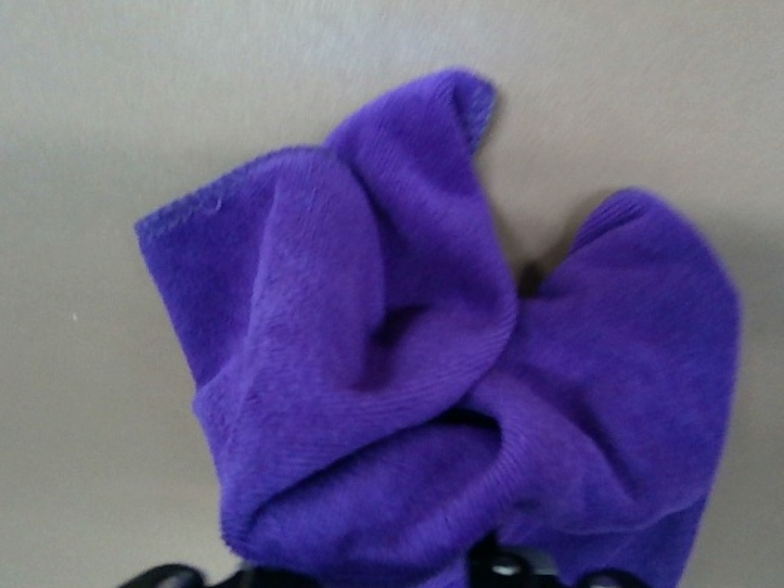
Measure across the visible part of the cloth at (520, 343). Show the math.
Actual size ~ 13.8 cm
Edges: (206, 434), (730, 283)
Size in pixels = sqrt((730 - 206)**2 + (434 - 283)**2) = 545 px
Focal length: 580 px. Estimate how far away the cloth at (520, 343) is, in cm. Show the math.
Depth = focal length * actual size / size in pixels = 580 * 13.8 / 545 = 14.7 cm
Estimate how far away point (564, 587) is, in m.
0.115
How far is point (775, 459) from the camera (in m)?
0.180
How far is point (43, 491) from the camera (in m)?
0.219
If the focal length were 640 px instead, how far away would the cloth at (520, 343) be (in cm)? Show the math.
Depth = focal length * actual size / size in pixels = 640 * 13.8 / 545 = 16.2 cm
